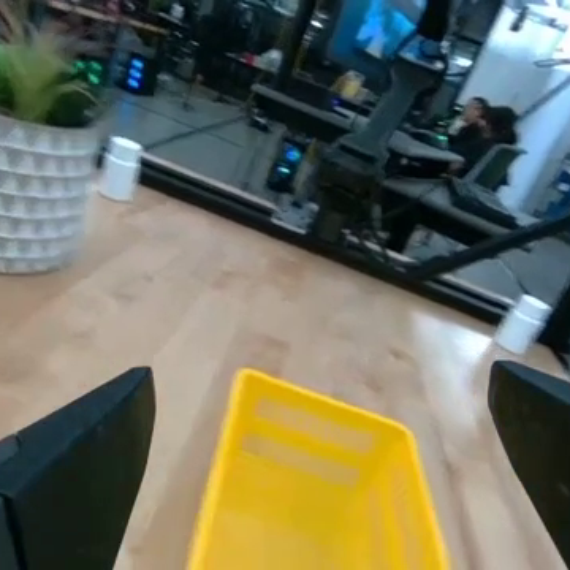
With this view, which vertical direction should the gripper go to avoid bumping into the basket at pixel 319,504?
=> Up.
answer left or right: which way must the plant pot at pixel 2,171 move to be horizontally centred in the image?
=> Right.
Need to move the gripper away from the basket at pixel 319,504 — which way sideways should it go?
=> Left.
Looking at the photo, should the gripper move up or down to decrease its distance from the plant pot at pixel 2,171?
=> Up.
Moving 20 centimeters along the pointing direction, do the gripper's fingertips undershoot the basket at pixel 319,504?
=> Nope.
